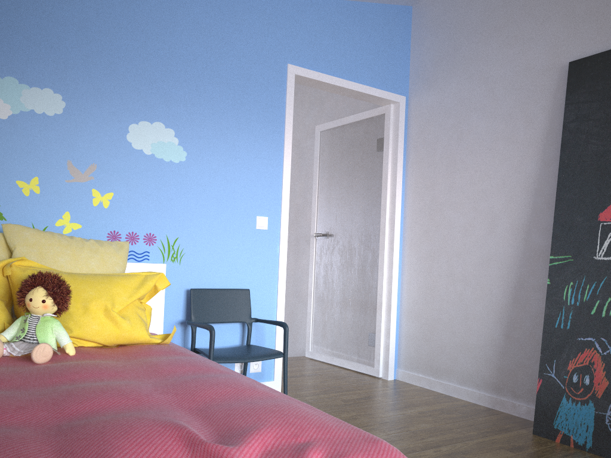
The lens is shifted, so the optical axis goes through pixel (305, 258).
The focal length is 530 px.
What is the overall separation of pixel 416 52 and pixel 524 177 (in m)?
1.41

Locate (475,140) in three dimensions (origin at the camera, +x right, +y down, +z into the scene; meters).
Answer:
(1.11, -0.77, 3.45)

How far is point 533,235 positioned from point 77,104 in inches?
103

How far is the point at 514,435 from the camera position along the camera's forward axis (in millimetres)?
2748

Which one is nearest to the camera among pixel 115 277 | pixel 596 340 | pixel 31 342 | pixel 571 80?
pixel 31 342

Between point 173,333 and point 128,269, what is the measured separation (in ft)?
2.06

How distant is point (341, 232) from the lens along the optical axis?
4.41m

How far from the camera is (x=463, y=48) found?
357cm

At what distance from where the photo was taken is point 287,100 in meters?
3.41

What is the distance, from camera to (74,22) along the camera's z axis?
273cm

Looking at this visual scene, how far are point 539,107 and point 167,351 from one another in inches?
97.6

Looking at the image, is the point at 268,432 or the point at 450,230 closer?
the point at 268,432

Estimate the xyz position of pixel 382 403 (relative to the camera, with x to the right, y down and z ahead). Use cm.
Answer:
(48, 90, 326)

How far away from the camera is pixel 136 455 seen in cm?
104

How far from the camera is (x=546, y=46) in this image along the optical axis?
3.06 meters

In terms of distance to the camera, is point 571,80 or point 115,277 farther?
point 571,80

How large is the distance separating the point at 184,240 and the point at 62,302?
1.17 meters

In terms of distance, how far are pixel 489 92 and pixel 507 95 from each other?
0.15 m

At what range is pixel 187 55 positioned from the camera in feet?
10.0

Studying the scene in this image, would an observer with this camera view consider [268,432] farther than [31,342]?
No

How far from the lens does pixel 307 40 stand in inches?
138

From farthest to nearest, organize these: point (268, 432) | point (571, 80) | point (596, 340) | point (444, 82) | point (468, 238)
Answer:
point (444, 82), point (468, 238), point (571, 80), point (596, 340), point (268, 432)

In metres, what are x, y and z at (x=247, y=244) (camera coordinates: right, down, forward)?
(-0.36, -0.08, 3.29)
